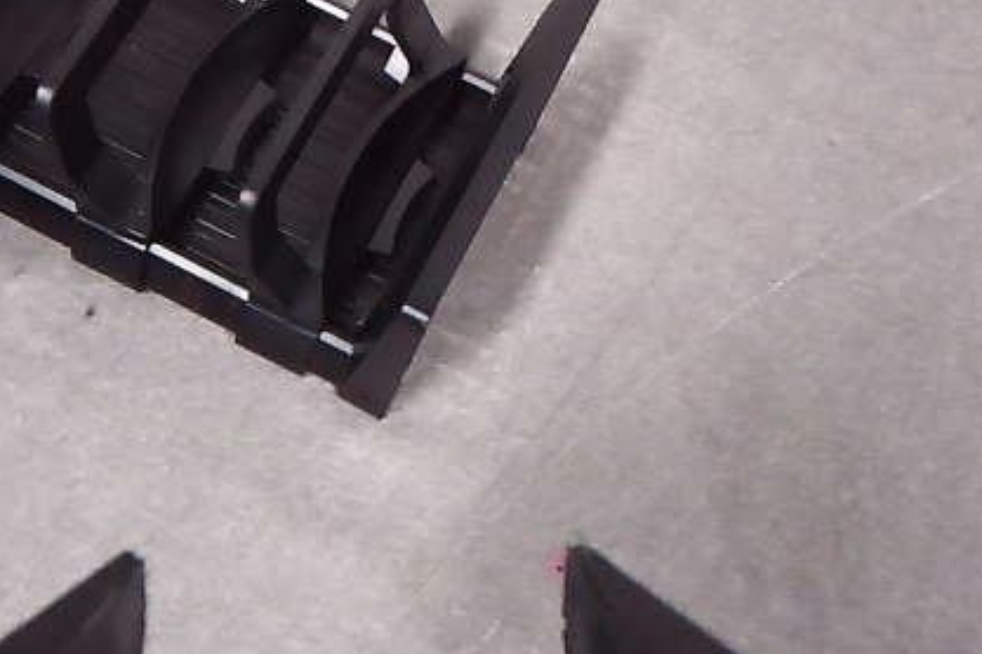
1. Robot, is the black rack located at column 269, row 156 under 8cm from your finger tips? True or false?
False
